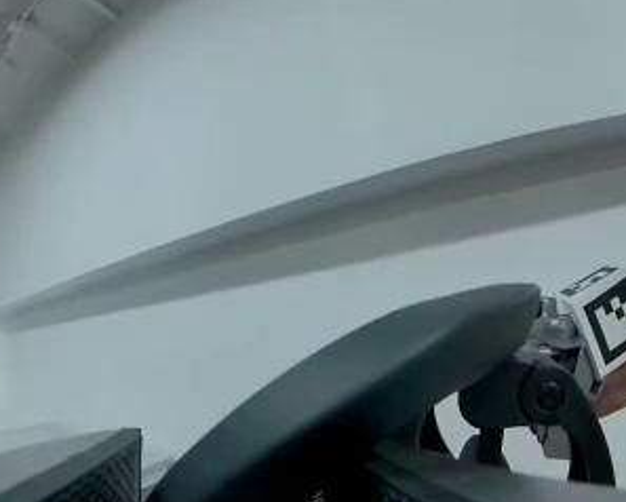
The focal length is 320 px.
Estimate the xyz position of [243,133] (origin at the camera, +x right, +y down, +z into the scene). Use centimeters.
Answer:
(-19.8, -35.7, 92.3)

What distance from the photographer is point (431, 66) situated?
773 mm

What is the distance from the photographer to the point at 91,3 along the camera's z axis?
50.64 inches

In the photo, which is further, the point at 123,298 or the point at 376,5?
the point at 123,298

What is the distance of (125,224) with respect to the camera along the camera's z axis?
1.033 metres

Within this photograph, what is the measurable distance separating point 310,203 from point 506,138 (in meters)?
0.490

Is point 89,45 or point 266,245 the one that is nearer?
point 266,245

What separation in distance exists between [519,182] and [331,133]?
497mm

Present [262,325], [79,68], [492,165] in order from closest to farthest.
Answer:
[492,165] < [262,325] < [79,68]

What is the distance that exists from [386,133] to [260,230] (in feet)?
1.489

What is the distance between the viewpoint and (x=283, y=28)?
3.187 ft

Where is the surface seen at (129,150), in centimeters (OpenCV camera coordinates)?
(-71.9, -42.7, 112.5)

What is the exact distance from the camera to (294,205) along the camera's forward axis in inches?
33.43

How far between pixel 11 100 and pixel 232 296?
2534 millimetres

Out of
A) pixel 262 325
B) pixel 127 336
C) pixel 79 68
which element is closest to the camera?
pixel 262 325

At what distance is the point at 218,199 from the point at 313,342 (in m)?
0.498

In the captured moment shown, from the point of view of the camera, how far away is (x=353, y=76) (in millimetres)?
841

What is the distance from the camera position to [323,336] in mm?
871

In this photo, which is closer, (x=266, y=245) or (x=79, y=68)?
(x=266, y=245)

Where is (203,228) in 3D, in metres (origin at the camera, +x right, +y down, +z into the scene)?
(-0.318, -0.070, 0.894)

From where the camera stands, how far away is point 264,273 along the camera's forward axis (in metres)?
0.973

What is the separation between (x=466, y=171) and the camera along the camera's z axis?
2.631 ft

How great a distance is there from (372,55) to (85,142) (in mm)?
1353
